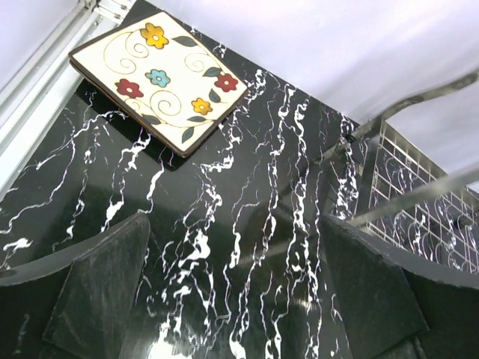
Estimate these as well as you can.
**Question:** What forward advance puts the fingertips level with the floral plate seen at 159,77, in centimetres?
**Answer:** Roughly 34.1 centimetres.

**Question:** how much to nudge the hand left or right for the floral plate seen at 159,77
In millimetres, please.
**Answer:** Left by 129 millimetres.

